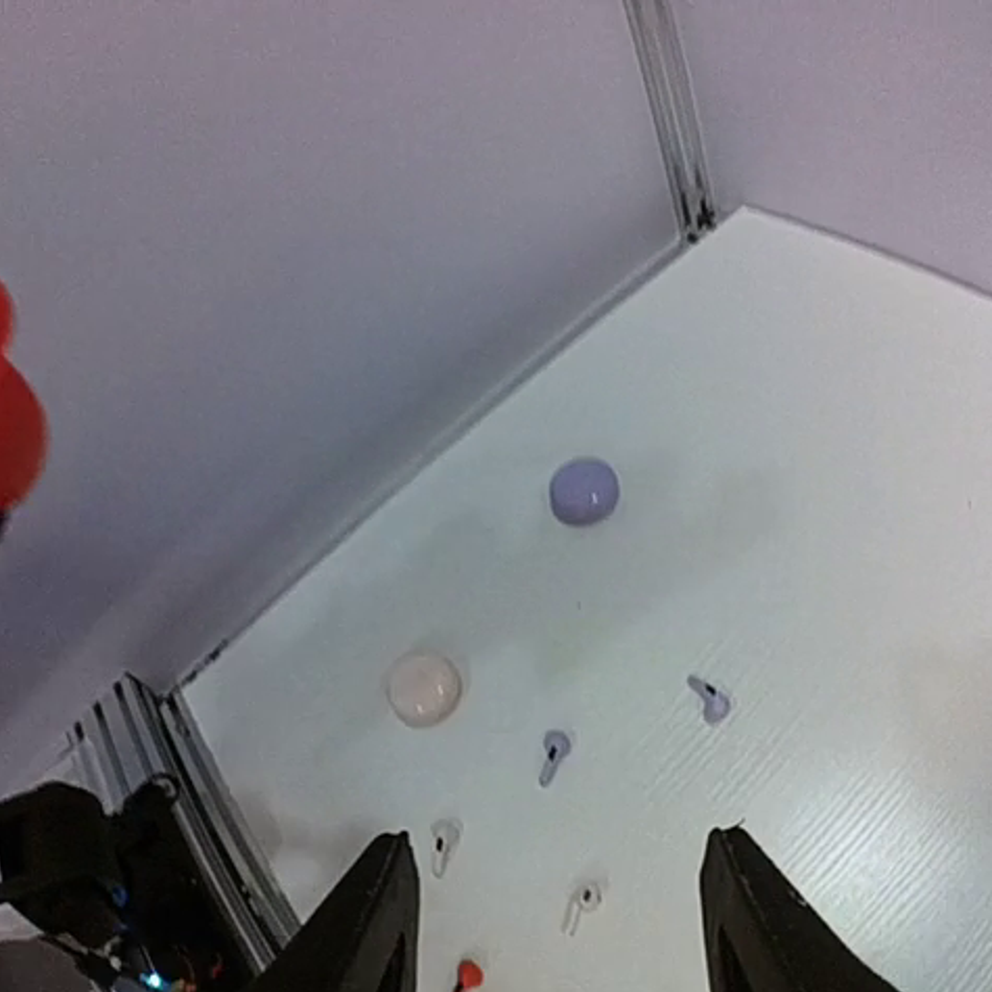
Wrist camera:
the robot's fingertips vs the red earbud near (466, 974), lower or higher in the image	higher
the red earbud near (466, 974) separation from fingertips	13in
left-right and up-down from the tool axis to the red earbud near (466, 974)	left 2in, down 11in
